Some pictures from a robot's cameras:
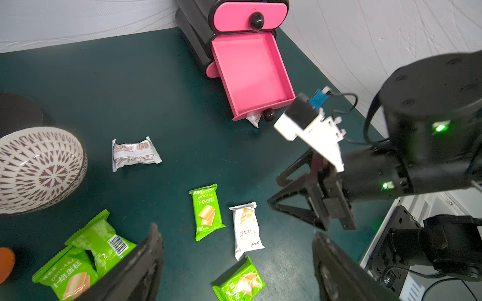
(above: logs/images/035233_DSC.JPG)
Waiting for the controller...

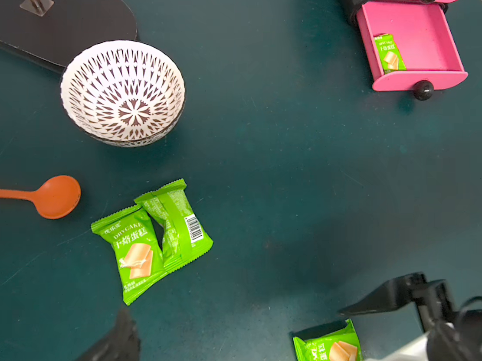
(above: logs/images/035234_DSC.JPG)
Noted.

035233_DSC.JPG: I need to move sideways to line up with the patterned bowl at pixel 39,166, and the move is 0.303 m to the left.
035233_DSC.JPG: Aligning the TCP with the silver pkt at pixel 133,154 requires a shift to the left.
